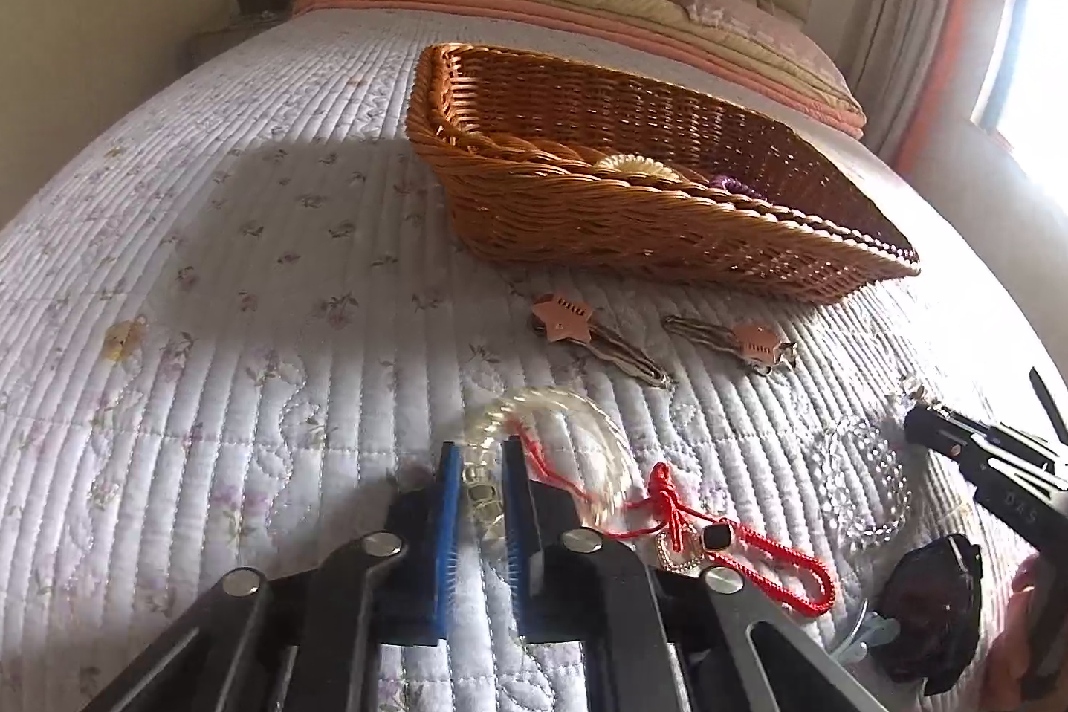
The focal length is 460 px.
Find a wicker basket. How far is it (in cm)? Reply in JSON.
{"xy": [515, 131], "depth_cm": 27.6}
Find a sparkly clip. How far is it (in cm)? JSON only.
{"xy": [557, 316], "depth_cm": 16.8}
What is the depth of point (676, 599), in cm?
6.8
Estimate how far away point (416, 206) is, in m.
0.219
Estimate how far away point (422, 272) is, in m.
0.186
